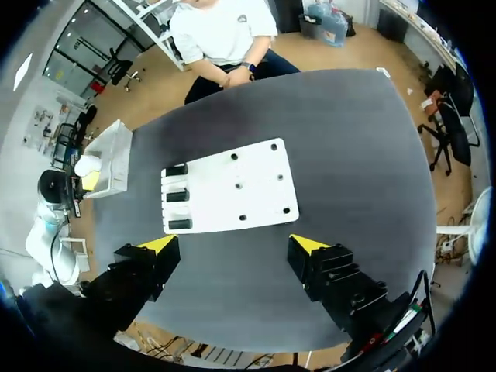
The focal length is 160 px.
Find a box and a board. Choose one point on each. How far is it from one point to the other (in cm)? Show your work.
Box: pixel (115, 158), depth ≈ 39.6 cm
Board: pixel (232, 187), depth ≈ 32.0 cm
Offset across the image ≈ 37.6 cm
Depth offset = 39.6 − 32.0 = 7.6 cm
Straight-line distance = √(offset across the image² + depth offset²) = √(37.6² + 7.6²) = 38.4 cm
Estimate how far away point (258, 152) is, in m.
0.318
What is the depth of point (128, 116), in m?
1.836
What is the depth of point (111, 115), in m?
2.081
